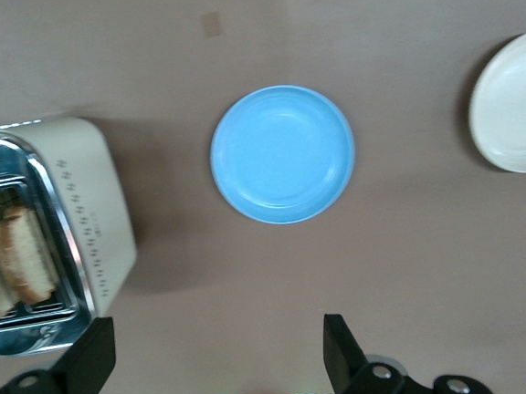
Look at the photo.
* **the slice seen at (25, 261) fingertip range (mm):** 264
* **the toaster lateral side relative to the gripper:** left
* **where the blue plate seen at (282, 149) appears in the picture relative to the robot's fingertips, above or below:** above
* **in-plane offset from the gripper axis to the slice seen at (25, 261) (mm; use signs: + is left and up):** (200, -21)
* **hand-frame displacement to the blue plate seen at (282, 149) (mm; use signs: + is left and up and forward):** (-65, 90, 357)
